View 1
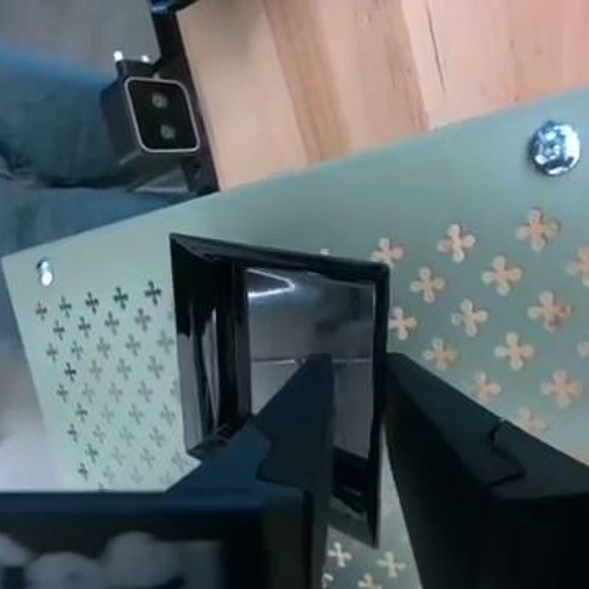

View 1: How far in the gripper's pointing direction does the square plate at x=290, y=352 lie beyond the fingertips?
0.016 m
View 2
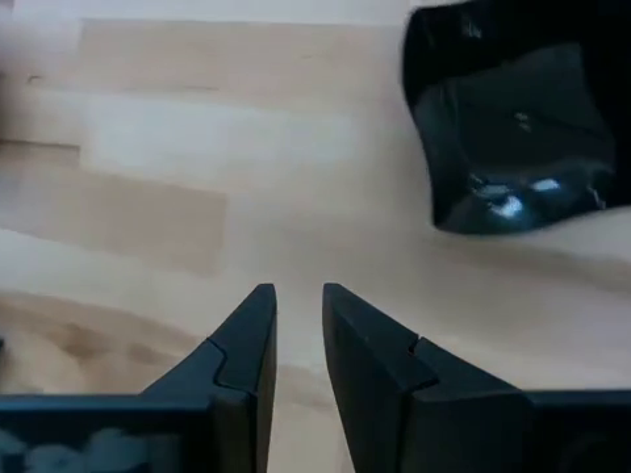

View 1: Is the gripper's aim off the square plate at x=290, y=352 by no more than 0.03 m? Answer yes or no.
yes
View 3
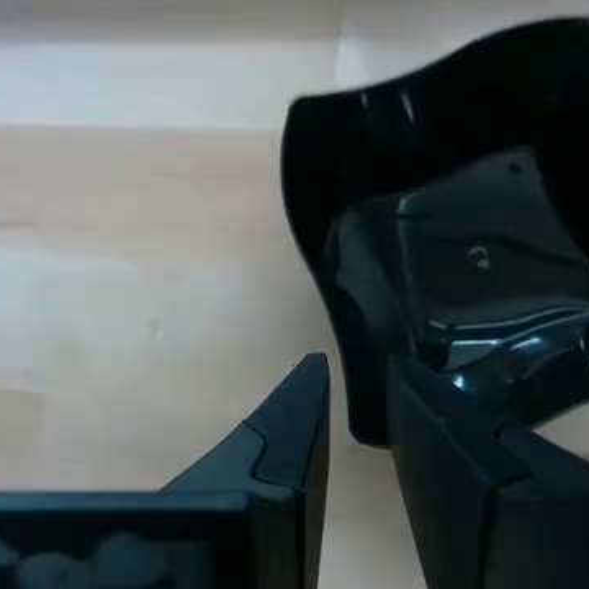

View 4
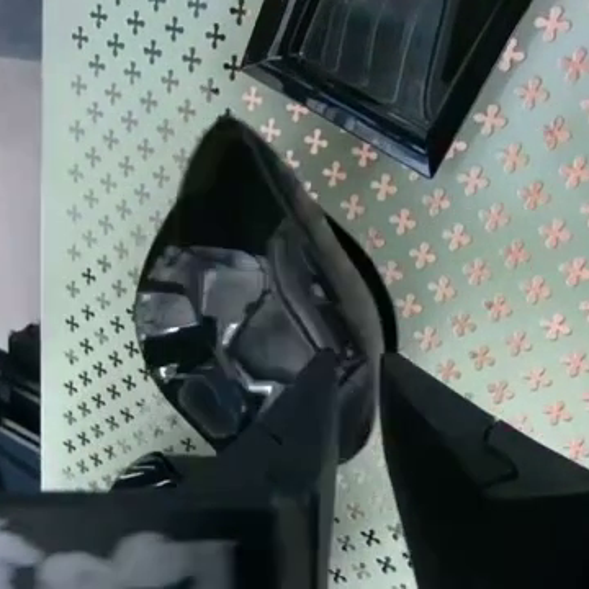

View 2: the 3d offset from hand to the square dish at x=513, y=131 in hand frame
0.081 m to the right, then 0.035 m up, then 0.068 m forward
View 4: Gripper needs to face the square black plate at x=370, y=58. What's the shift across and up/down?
0.003 m to the right, then 0.064 m up
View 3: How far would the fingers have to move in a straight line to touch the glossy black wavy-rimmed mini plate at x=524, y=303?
0.051 m
